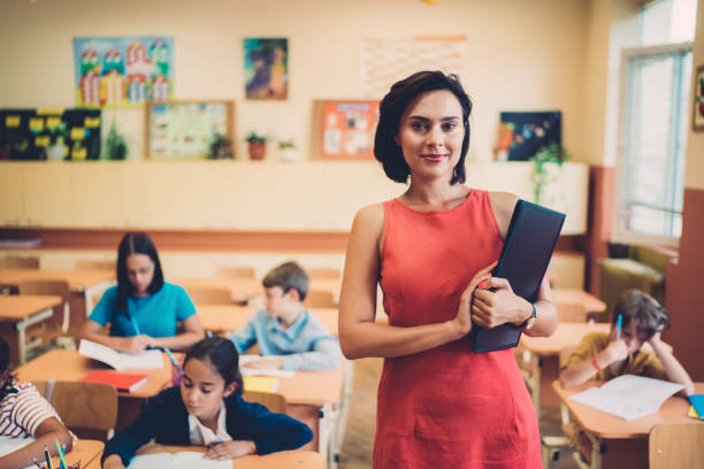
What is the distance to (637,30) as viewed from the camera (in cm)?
530

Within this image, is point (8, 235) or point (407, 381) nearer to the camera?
point (407, 381)

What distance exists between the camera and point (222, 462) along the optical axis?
183 cm

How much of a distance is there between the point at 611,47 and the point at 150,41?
490 centimetres

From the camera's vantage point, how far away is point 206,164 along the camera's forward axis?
597 centimetres

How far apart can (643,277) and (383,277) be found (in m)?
4.02

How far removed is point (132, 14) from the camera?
6.30m

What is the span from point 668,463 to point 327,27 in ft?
17.7

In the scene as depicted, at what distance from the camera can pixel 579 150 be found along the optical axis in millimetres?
6094

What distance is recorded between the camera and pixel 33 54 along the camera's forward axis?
6.47 meters

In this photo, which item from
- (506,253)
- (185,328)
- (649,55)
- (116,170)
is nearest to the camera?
(506,253)

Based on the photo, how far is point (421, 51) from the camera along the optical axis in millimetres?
6113

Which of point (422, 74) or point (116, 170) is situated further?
point (116, 170)

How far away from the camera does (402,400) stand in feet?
3.48

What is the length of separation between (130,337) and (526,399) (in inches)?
94.9

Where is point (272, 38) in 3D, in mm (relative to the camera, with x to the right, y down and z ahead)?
(-886, -2174, 6176)

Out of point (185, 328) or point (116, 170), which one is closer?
point (185, 328)

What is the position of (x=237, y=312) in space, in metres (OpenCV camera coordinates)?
(-0.77, 0.52, 3.76)

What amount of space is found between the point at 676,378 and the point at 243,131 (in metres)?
5.04

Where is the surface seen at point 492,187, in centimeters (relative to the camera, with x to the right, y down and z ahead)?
(148, -49, 584)

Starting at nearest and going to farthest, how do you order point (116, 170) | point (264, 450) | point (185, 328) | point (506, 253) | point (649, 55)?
point (506, 253) → point (264, 450) → point (185, 328) → point (649, 55) → point (116, 170)

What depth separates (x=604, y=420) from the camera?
222cm

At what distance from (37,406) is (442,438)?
1587 mm
